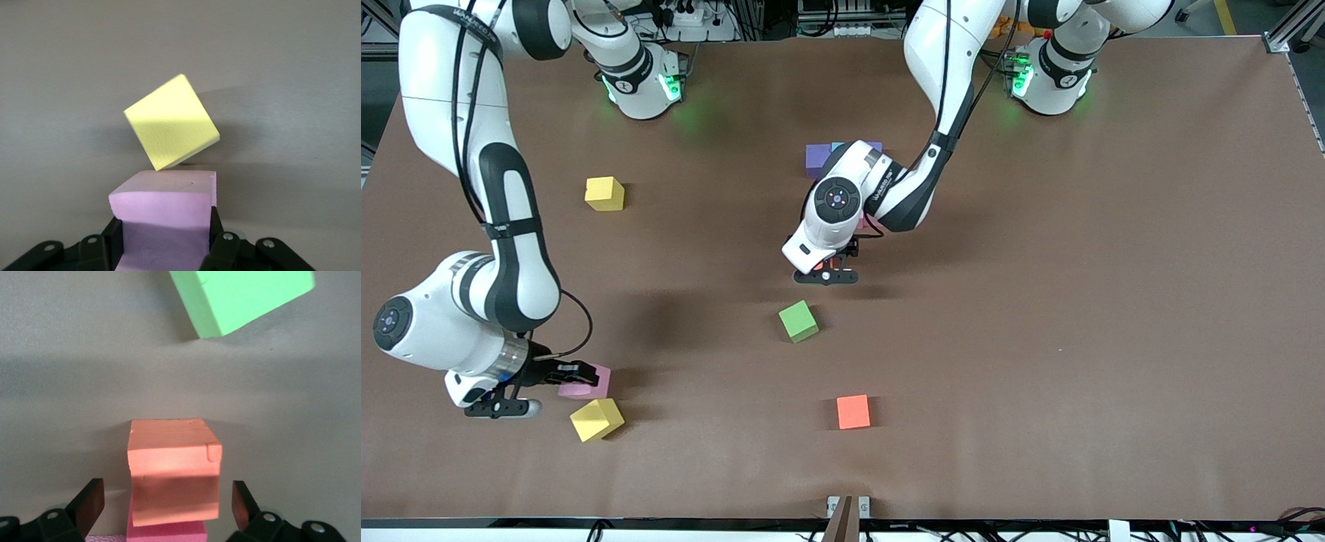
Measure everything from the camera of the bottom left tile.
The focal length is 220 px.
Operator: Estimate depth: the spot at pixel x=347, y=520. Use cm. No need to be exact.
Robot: 26 cm
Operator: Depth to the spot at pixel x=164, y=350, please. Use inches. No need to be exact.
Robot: 7 in
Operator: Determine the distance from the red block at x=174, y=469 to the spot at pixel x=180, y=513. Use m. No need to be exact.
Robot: 0.04 m
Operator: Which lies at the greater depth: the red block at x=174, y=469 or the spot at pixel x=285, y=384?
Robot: the spot at pixel x=285, y=384
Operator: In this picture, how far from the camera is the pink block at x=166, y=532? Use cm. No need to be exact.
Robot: 16 cm
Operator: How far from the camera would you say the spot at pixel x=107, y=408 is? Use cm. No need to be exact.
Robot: 18 cm
